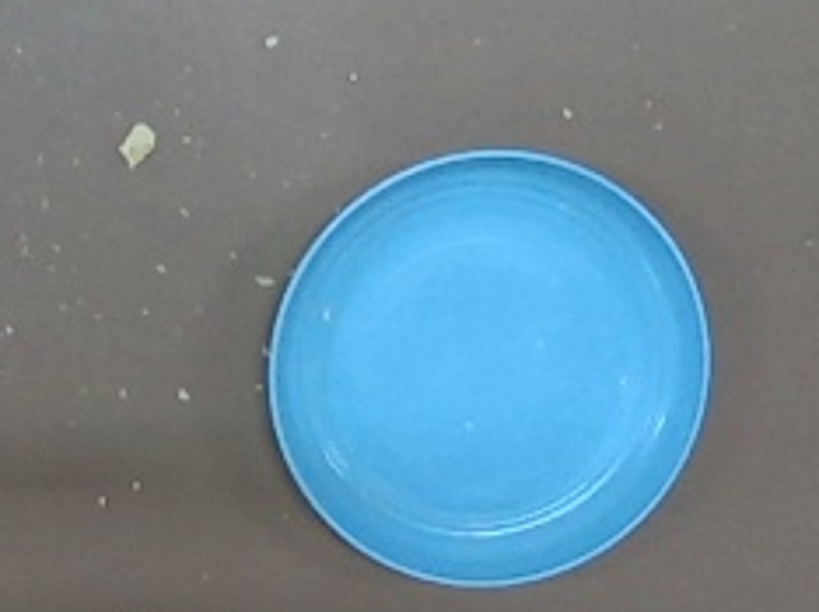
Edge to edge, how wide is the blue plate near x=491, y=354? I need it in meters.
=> 0.198 m.
